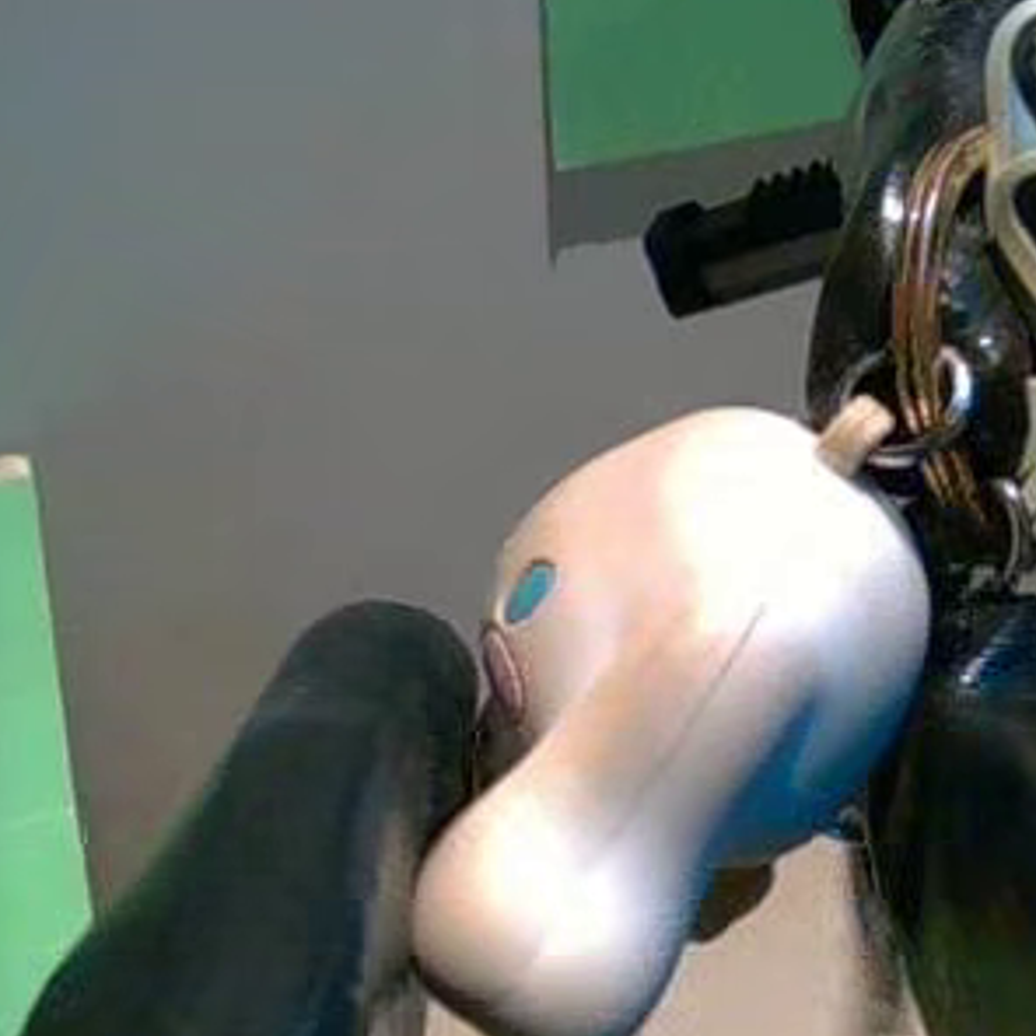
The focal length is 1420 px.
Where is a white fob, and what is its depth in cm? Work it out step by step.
Pixel: (680, 708)
Edges: (416, 955), (852, 481)
Span in the image = √((852 - 416)² + (955 - 481)²) = 644 px
Physical span ≈ 3.7 cm
Distance from the camera = focal length · physical span / span in the image = 1420 · 3.7 / 644 = 8.2 cm
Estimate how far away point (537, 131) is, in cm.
77.8
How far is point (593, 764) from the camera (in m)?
0.078
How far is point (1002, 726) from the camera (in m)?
0.080
